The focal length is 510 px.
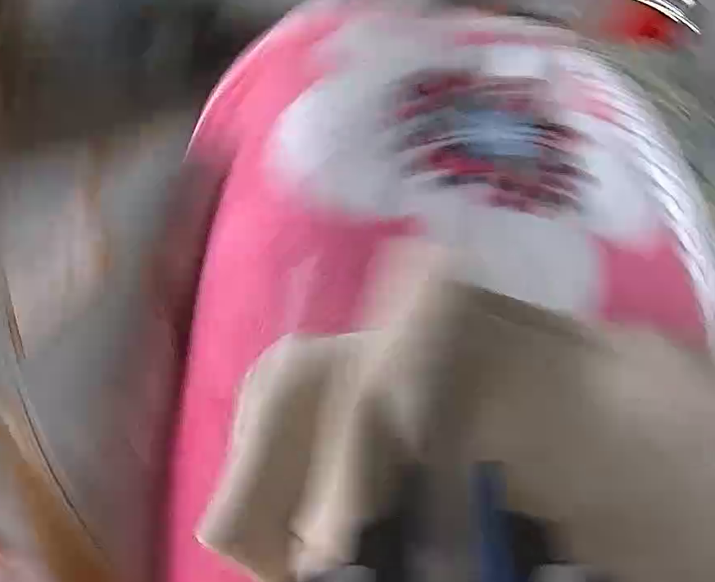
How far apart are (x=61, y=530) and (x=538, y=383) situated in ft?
0.575

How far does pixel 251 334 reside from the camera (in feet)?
0.615

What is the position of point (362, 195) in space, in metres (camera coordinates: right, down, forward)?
(0.001, -0.042, 0.220)

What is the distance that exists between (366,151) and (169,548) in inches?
7.48

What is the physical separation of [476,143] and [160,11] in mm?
1209

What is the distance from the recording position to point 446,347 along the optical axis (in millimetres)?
144

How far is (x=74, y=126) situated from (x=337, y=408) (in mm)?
1272

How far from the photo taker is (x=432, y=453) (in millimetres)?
135

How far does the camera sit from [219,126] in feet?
0.893

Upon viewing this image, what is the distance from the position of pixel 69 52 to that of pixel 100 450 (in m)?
1.560

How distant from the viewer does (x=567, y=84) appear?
0.982ft

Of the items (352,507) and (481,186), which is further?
(481,186)

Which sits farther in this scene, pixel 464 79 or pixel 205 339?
pixel 464 79

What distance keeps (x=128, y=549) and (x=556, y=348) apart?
0.169 metres

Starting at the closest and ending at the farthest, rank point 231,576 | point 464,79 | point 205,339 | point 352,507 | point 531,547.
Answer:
point 531,547 → point 352,507 → point 231,576 → point 205,339 → point 464,79

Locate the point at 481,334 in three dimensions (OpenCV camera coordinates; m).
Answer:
(0.038, 0.013, 0.152)

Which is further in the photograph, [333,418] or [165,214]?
[165,214]

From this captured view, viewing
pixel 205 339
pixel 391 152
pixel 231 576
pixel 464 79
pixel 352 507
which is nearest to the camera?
pixel 352 507

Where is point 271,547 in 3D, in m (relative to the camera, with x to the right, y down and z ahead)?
(-0.025, 0.066, 0.120)

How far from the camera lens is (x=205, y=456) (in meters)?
0.169

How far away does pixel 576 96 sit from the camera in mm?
293

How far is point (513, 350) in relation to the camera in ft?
0.516

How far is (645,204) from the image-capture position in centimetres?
24.0
